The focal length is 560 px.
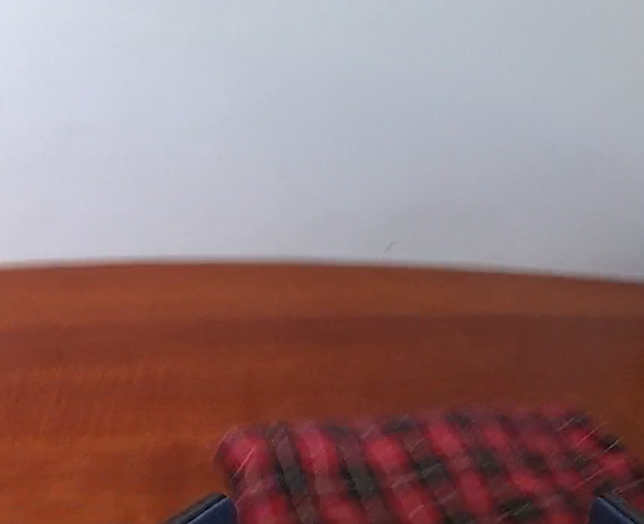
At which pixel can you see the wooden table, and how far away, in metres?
(59,372), 0.370 metres

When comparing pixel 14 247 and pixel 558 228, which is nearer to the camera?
pixel 14 247

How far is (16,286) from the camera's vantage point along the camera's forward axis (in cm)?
45.4

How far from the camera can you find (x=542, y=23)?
0.544 meters

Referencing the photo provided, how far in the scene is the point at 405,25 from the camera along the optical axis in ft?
1.686

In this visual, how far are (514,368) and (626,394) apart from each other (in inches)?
4.93

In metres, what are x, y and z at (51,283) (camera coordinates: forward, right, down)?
(0.469, -0.244, 0.009)

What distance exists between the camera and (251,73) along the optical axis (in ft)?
1.635

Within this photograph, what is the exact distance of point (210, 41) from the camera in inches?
18.63

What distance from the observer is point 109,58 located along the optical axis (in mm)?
450

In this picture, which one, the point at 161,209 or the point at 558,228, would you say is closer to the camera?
the point at 161,209

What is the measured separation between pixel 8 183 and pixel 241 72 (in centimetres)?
23.5

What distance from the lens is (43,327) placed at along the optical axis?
0.411m

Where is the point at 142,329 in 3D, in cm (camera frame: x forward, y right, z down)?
(43.2, -14.3, 4.8)

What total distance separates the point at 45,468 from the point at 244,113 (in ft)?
1.138

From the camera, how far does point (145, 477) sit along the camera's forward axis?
30.7cm

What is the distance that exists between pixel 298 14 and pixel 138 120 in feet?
0.553

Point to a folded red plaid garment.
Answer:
(432, 501)

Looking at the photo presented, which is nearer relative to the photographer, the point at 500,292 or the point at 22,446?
the point at 22,446
